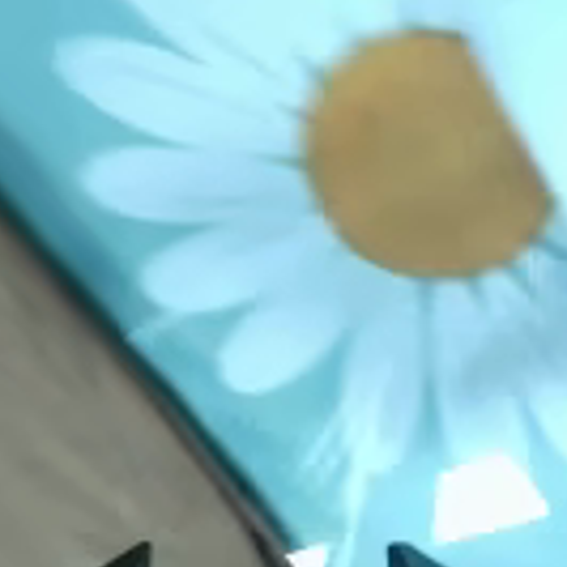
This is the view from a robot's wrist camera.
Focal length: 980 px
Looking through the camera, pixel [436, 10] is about 5.7 inches away.
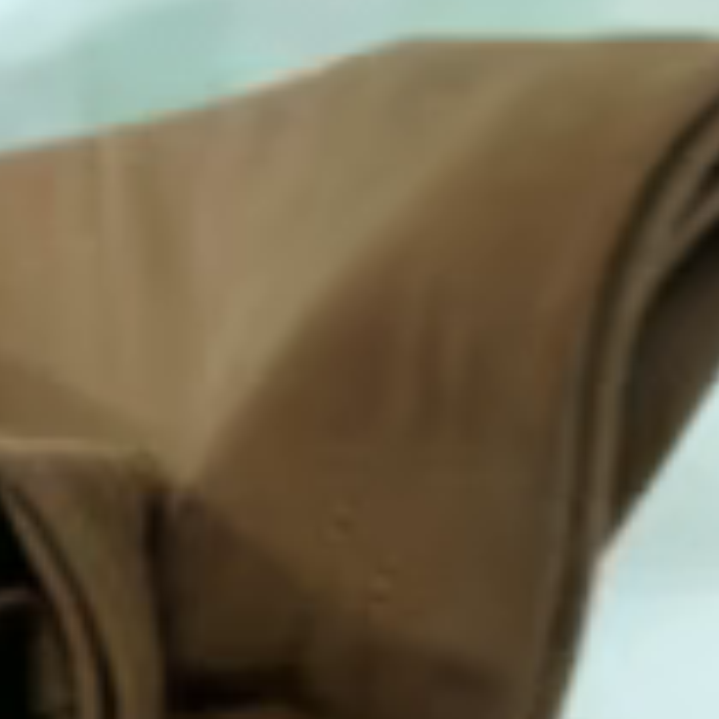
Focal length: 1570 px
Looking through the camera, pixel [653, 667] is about 12.0 inches away.
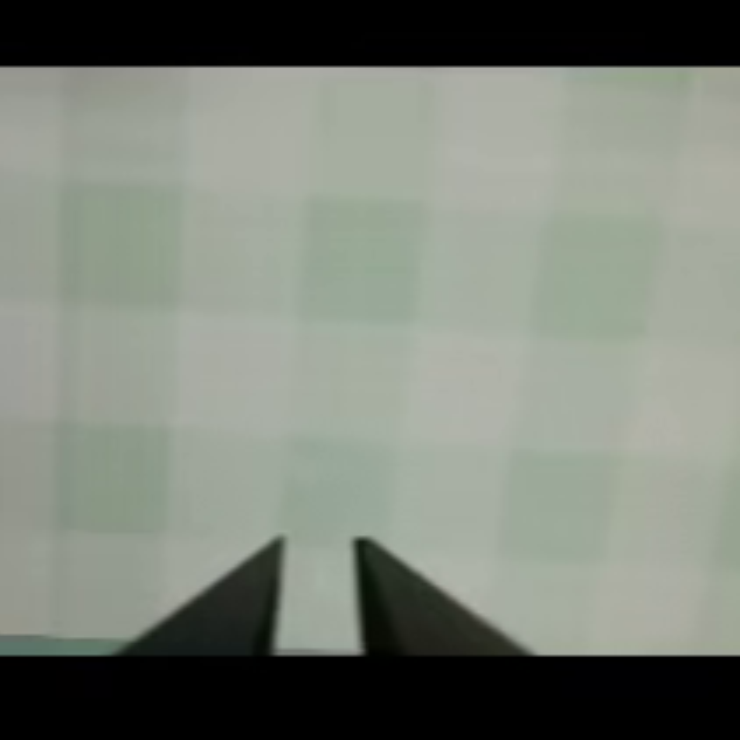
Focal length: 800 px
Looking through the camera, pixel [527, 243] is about 11.4 inches away.
